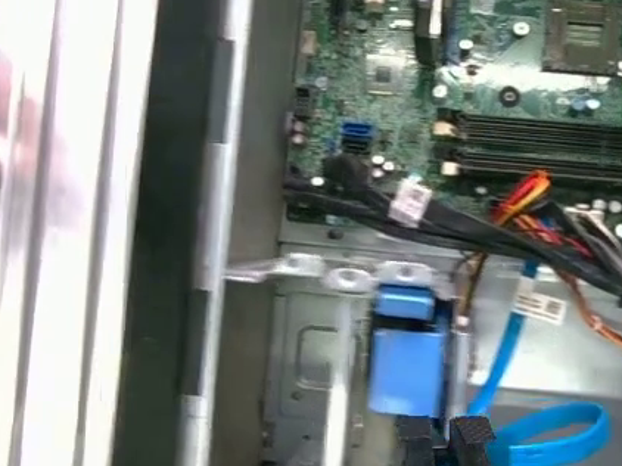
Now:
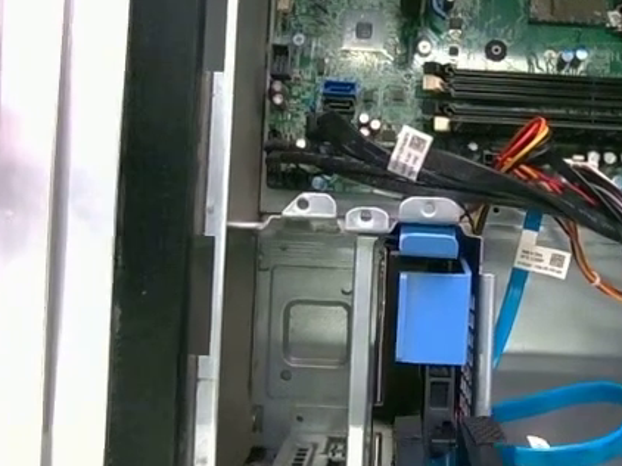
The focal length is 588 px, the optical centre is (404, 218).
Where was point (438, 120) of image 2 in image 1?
[447, 165]
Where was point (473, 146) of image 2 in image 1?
[482, 190]
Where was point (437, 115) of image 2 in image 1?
[446, 160]
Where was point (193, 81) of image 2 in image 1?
[197, 153]
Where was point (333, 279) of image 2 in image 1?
hidden
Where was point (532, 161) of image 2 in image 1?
[532, 212]
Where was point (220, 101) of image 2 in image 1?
[221, 169]
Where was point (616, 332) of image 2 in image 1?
[618, 375]
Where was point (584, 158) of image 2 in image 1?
[589, 207]
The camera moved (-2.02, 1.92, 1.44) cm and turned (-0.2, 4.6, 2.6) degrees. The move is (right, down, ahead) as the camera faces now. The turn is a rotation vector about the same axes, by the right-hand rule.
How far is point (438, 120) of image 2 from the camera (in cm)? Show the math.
Same point in image 1: (447, 165)
Lens distortion: small
With the camera's turn undone = (447, 165) rotated by (0.2, -4.6, -2.6) degrees = (397, 162)
Shift in y = 162 − 120 = 42 px
Pixels from centre = 162 − 218 = -56 px
Depth = (focal length × move down − pixels from centre × move ahead) / shift = (588 × 1.92 − (-56) × 1.44) / 42 = (1128.96 − (-80.64)) / 42 = 1209.6 / 42 = 28.8 cm
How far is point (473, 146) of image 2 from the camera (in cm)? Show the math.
Same point in image 1: (482, 190)
Lens distortion: small
With the camera's turn undone = (482, 190) rotated by (0.2, -4.6, -2.6) degrees = (433, 186)
Shift in x = 433 − 473 = -40 px
Pixels from centre = 433 − 404 = 29 px
Depth = (focal length × move right − pixels from centre × move ahead) / shift = (588 × (-2.02) − 29 × 1.44) / (-40) = (-1187.76 − 41.76) / (-40) = -1229.52 / (-40) = 30.7 cm
